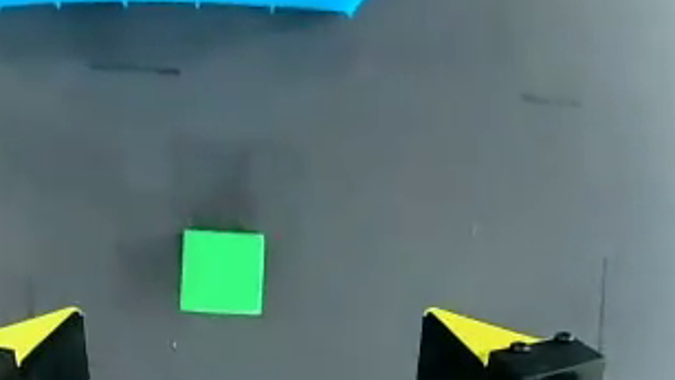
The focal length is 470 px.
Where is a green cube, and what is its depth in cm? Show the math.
Location: (223, 262)
Edges: (220, 312), (225, 230)
Apparent span = √((225 - 220)² + (312 - 230)²) = 82 px
True span ≈ 2.9 cm
Distance from the camera = focal length · true span / apparent span = 470 · 2.9 / 82 = 16.6 cm
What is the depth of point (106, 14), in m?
0.198
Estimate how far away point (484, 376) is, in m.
0.076
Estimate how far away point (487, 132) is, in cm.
20.7
